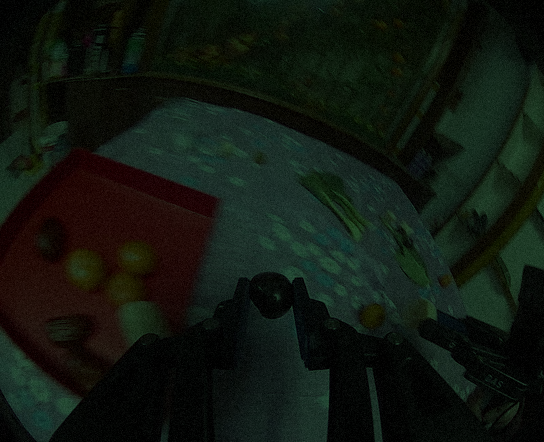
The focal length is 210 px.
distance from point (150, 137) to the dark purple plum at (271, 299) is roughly 38 cm
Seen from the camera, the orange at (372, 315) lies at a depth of 22 cm.
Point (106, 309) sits 13 cm from the camera.
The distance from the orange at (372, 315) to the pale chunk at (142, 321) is 24 cm.
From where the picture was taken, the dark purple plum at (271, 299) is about 11 cm away.
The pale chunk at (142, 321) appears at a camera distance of 12 cm.
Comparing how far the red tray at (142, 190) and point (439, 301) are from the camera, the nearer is the red tray at (142, 190).
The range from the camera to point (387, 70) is 95 cm.
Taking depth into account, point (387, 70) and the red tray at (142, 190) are 159 cm apart.
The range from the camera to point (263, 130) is 53 cm.
